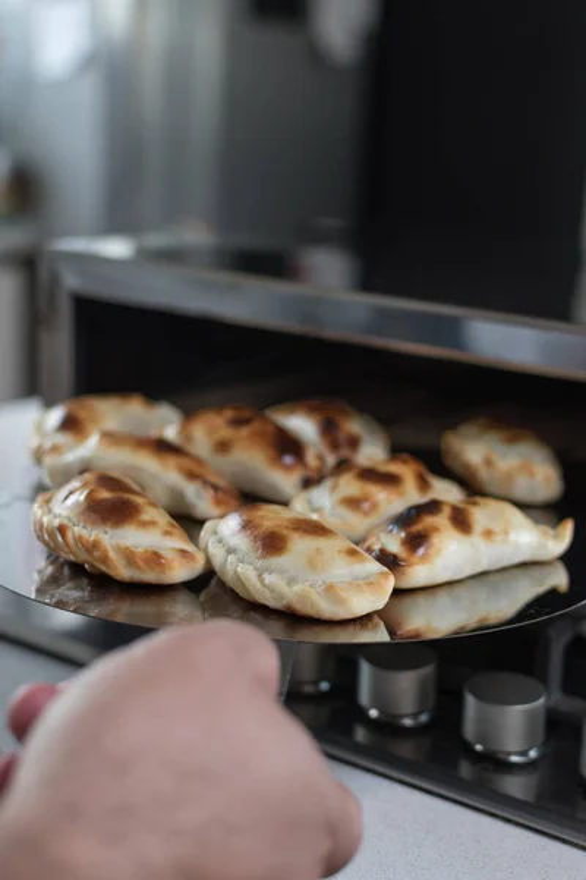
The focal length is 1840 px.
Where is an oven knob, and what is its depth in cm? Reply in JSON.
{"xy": [504, 716], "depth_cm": 97.5}
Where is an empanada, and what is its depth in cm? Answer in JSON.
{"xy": [463, 541], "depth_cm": 94.3}
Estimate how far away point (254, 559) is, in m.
0.900
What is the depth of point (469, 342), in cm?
102.6
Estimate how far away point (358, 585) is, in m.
0.880
